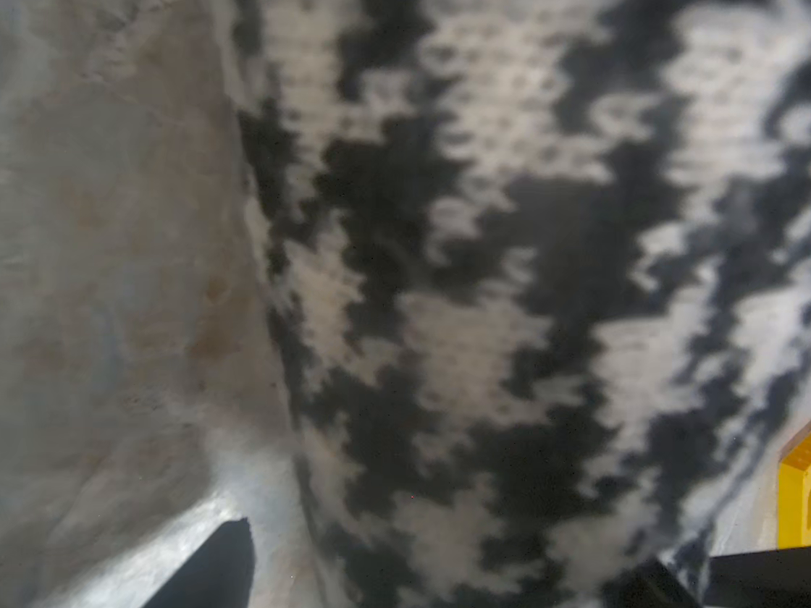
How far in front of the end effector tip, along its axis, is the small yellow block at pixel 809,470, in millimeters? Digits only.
175

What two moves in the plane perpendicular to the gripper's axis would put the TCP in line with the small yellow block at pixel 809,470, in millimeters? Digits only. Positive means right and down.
[269, 191]

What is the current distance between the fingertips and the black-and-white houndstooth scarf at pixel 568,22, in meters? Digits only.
0.087

